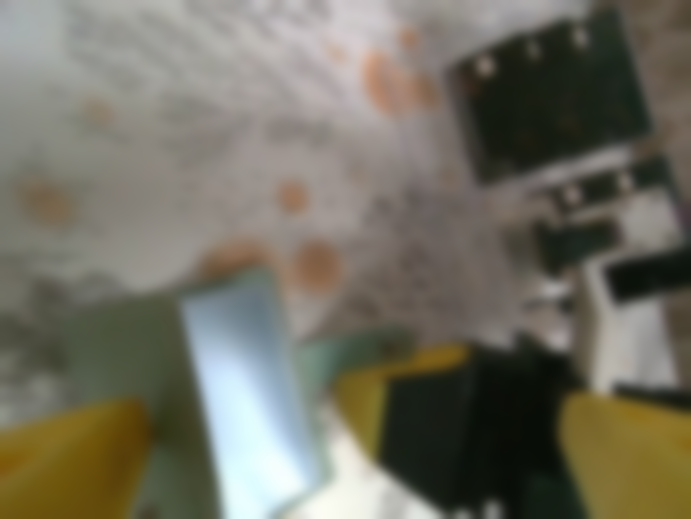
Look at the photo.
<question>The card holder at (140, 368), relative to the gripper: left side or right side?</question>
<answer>left</answer>
